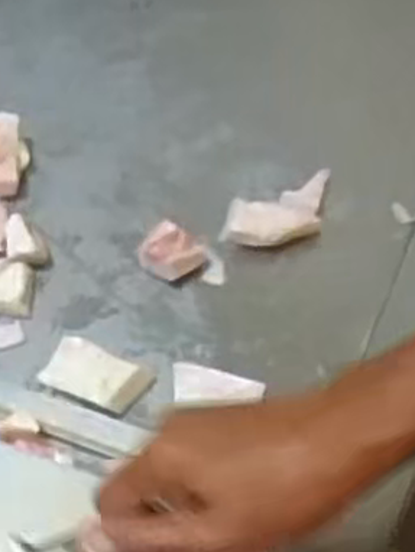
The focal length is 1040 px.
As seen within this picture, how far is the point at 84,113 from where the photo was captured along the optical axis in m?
0.743

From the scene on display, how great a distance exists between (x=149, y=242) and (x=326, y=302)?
4.32 inches

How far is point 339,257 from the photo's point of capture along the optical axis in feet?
2.085

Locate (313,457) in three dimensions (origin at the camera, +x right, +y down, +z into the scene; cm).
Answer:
(4.2, 7.3, 41.3)

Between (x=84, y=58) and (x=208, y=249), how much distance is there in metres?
0.220

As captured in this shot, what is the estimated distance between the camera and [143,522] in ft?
1.362

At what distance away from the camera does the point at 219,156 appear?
27.99 inches

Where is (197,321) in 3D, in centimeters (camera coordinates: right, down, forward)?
(-0.6, 2.7, 61.1)

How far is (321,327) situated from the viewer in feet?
2.004

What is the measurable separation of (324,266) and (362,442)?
231 mm

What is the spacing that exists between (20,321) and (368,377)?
9.79 inches

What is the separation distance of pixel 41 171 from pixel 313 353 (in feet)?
0.689

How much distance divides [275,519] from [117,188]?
0.314m

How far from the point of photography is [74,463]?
21.66 inches

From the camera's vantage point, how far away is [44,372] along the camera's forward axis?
577mm

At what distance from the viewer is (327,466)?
41.1 cm

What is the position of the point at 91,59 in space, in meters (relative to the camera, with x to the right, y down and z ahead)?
(-0.084, -0.153, 0.773)

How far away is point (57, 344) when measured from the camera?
0.592 meters
